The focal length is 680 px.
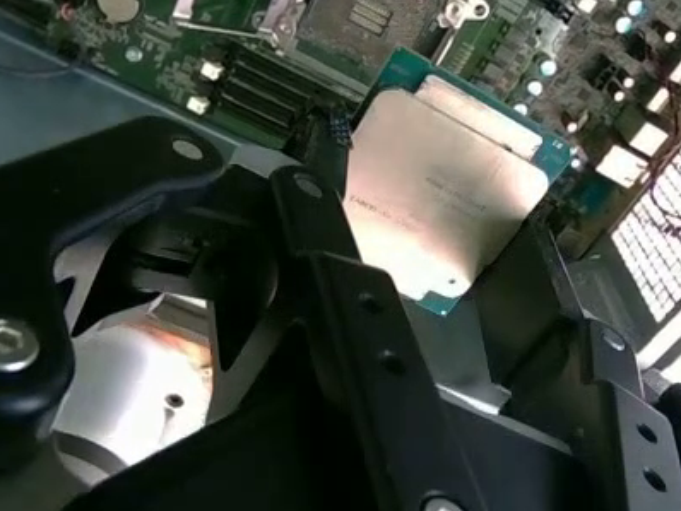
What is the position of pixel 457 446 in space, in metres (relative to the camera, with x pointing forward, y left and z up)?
(0.074, -0.013, -0.021)

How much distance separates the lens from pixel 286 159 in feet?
0.424

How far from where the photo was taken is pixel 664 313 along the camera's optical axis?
0.292m

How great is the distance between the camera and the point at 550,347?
128 mm

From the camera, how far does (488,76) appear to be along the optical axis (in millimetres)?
343

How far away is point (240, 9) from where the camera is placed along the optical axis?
1.112ft

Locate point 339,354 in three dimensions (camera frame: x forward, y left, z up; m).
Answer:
(0.080, 0.000, -0.012)

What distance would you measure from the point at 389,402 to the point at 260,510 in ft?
0.059

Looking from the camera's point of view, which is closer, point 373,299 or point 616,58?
point 373,299

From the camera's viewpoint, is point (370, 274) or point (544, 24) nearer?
point (370, 274)

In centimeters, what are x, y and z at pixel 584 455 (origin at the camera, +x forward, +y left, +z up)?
(9.4, -3.4, -2.8)

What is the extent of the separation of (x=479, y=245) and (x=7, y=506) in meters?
0.114

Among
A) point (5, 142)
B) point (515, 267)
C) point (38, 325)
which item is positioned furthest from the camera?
point (5, 142)

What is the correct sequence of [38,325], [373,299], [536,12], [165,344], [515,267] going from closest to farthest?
[38,325], [373,299], [515,267], [536,12], [165,344]

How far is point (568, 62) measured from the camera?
0.343m

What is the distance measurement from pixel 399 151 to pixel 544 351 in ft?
0.167

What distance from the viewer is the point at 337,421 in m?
0.076

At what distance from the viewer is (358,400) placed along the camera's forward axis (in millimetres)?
74

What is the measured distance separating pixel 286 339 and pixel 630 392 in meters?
0.056

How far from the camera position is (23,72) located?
0.326m

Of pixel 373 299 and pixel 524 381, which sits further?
pixel 524 381

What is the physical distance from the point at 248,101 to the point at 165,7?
6.2 cm

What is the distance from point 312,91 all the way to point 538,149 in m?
0.230
